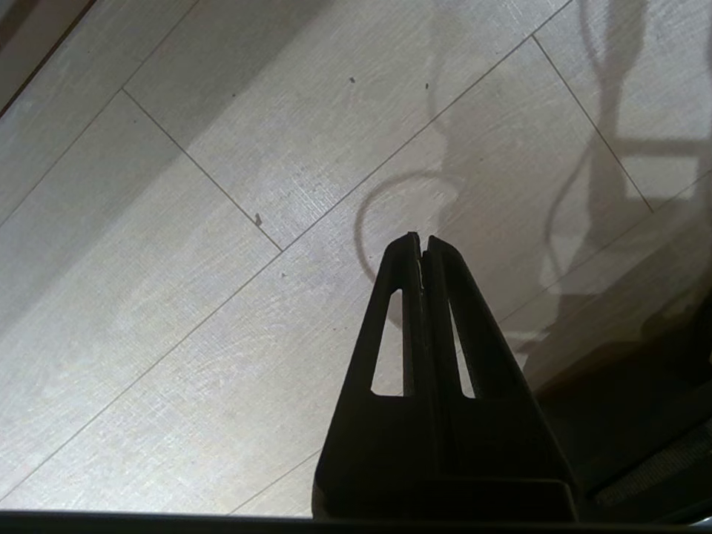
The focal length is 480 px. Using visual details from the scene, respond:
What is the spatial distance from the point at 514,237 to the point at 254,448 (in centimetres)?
37.1

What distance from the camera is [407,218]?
0.447m

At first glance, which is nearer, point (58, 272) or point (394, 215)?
point (394, 215)

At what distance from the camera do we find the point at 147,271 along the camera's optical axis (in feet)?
1.583

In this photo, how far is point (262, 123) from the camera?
1.391 feet

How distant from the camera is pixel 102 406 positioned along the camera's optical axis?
54.6 centimetres

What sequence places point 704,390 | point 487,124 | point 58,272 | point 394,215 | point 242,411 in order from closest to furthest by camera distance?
point 704,390
point 487,124
point 394,215
point 58,272
point 242,411

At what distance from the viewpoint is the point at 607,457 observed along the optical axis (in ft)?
1.053

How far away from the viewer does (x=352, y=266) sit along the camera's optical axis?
0.468 meters

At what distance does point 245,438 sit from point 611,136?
1.596 ft

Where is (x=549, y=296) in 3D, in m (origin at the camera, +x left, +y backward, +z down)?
(-0.192, -0.467, 0.029)

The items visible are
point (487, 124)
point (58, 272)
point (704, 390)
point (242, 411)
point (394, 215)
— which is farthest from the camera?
point (242, 411)

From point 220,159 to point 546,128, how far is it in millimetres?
288

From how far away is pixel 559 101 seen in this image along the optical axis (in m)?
0.402

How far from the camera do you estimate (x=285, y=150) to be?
43.1 centimetres

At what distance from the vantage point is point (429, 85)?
1.326 ft

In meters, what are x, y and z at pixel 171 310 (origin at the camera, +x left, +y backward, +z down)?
(0.186, -0.497, 0.044)

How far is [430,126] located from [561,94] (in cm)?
11.3

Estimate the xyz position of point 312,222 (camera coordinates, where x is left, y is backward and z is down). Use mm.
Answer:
(40, -454, -41)

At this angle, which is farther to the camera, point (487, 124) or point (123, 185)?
point (123, 185)

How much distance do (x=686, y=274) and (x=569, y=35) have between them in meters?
0.255

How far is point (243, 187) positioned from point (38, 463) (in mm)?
433

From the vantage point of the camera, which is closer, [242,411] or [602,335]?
[602,335]
